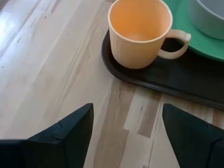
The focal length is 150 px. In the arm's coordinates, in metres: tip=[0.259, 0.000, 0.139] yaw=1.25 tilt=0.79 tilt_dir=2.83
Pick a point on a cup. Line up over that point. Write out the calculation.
Cup: at (139, 32)
Going straight down, the gripper lands at: (124, 135)
Gap right in the picture ≈ 0.030 m
Gap up in the picture ≈ 0.171 m
Picture right, in the arm's axes = (cos(yaw), sin(yaw)) = (cos(1.25), sin(1.25)) = (0.315, 0.949)
Picture up, in the arm's axes = (-sin(yaw), cos(yaw)) = (-0.949, 0.315)
Move = gap right * picture right + gap up * picture up = 0.030 * (0.315, 0.949) + 0.171 * (-0.949, 0.315) = (-0.153, 0.082) m
Goal = tip + move = (0.259, 0.000) + (-0.153, 0.082) = (0.106, 0.082) m
Distance to move = sqrt((-0.153)^2 + 0.082^2) = 0.174 m
Lined up to begin with (within 0.02 m)? 0.174 >= 0.02, so no
